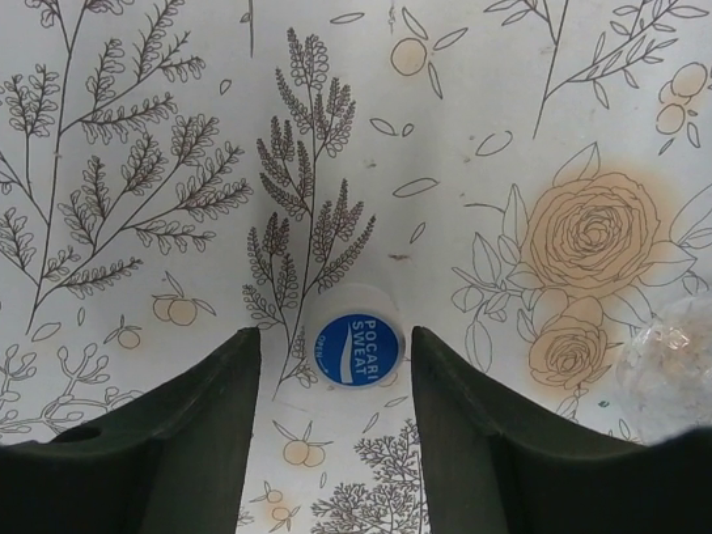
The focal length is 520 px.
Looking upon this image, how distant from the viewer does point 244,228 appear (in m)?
0.149

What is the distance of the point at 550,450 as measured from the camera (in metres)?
0.064

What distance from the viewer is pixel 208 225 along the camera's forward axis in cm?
14.8

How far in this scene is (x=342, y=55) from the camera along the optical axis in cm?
13.3

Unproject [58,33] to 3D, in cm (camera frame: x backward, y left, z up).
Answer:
(-12.7, 7.5, 5.9)

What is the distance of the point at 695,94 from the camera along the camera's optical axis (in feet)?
0.470

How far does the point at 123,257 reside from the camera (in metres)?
0.150

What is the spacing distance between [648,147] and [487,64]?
2.10 inches

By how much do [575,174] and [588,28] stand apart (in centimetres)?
3.8

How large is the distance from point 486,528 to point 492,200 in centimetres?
9.9

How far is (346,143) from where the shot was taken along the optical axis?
142mm

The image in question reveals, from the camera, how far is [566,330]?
6.66 inches

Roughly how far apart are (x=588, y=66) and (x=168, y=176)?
118 millimetres

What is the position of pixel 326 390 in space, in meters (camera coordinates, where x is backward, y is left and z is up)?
(-0.172, 0.010, -0.042)

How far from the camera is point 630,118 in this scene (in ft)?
0.474

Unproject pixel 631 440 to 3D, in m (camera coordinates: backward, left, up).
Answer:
(-0.189, -0.100, -0.063)

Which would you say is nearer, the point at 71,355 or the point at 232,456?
the point at 232,456

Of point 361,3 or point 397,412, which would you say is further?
point 397,412

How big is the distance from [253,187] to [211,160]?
0.045ft

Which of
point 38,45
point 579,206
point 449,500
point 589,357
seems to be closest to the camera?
point 449,500

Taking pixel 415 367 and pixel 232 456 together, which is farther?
pixel 415 367

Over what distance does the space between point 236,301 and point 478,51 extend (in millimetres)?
99

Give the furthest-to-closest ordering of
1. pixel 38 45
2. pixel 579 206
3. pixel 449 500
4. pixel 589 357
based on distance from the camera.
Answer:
1. pixel 589 357
2. pixel 579 206
3. pixel 38 45
4. pixel 449 500
